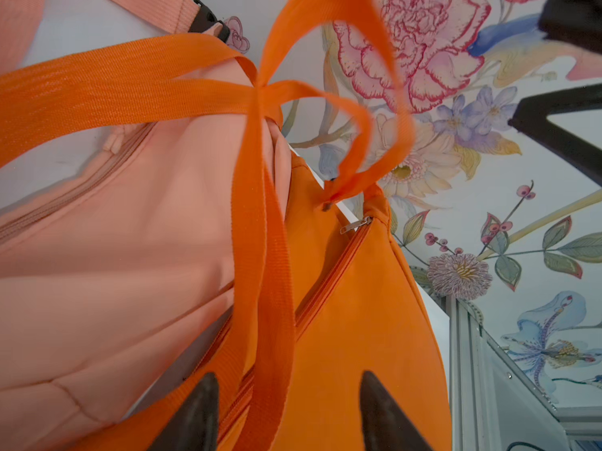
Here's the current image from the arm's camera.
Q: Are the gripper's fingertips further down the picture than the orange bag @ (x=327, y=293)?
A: Yes.
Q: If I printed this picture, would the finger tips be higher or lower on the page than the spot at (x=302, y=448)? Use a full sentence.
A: The finger tips are higher in the picture.
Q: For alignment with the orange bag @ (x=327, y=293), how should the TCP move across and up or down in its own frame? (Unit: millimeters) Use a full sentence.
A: To center the orange bag @ (x=327, y=293) on the tool axis, the gripper moves 30 mm right and 51 mm down.
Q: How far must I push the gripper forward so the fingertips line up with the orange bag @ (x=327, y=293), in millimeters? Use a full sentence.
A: Measured along the approach axis, the fingertips are short of the orange bag @ (x=327, y=293) by 114 mm.
